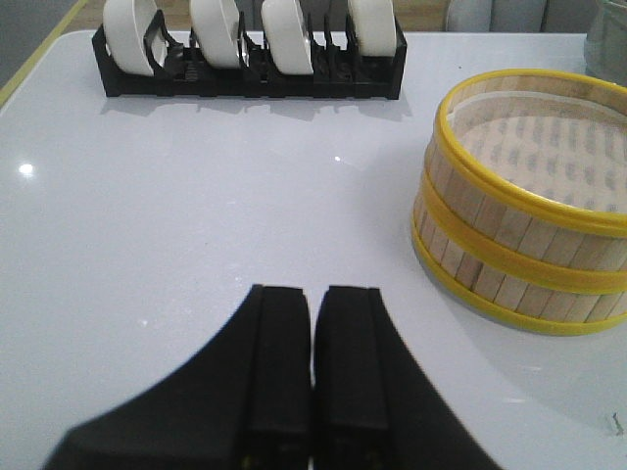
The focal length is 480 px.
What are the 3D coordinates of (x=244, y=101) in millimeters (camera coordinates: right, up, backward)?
(-96, 154, -661)

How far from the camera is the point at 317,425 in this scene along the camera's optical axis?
8.2cm

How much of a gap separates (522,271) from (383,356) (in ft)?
1.026

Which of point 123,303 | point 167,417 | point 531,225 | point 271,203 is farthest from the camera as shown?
point 271,203

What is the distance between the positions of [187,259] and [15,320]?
143mm

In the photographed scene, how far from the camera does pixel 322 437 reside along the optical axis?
0.076 meters

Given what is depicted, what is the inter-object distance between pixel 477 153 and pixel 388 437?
1.273 ft

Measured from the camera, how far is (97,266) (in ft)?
1.432

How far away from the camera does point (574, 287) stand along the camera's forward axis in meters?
0.360

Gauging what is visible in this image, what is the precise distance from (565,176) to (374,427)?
39.6 centimetres

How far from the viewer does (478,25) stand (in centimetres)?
94.1

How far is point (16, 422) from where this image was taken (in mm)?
332

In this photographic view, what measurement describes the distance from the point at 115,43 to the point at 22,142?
166mm

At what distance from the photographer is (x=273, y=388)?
8.0cm

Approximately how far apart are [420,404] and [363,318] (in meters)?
0.026

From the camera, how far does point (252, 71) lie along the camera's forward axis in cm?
65.8

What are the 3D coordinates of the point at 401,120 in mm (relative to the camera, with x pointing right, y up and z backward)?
(116, 123, -640)

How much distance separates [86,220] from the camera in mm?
479

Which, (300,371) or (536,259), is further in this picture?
(536,259)

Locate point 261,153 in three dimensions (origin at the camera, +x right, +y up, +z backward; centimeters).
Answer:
(-6.4, 7.2, -57.6)

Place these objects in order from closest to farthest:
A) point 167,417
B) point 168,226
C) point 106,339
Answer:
1. point 167,417
2. point 106,339
3. point 168,226

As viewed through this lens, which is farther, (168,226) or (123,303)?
(168,226)
